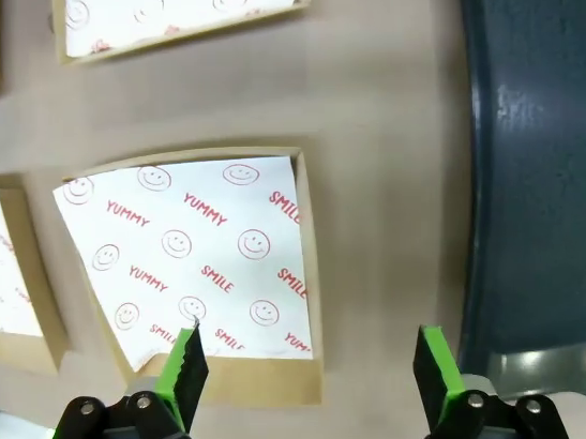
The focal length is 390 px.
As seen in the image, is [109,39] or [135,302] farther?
[135,302]

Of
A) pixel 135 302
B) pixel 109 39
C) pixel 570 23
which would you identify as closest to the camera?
pixel 570 23

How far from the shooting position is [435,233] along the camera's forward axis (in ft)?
0.639

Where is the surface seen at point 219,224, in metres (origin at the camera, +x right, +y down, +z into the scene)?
(-0.040, 0.003, 0.208)

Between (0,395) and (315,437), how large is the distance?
35.1cm

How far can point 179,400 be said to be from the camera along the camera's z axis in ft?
0.344

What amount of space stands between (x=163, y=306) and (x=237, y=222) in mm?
79

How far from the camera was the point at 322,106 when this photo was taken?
184 mm

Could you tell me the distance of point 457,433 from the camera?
0.081 metres

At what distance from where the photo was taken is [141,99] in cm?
19.5

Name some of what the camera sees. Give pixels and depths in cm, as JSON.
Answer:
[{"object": "paper-lined box", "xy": [189, 252], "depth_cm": 21.6}]

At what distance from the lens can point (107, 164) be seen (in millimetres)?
205

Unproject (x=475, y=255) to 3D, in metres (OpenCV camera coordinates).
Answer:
(0.084, 0.016, 0.167)

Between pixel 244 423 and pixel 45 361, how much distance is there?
6.37 inches

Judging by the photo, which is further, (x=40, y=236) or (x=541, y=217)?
(x=40, y=236)

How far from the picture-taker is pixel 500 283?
0.191m

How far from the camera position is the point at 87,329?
0.251 m

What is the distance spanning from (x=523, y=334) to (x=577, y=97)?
0.459 feet
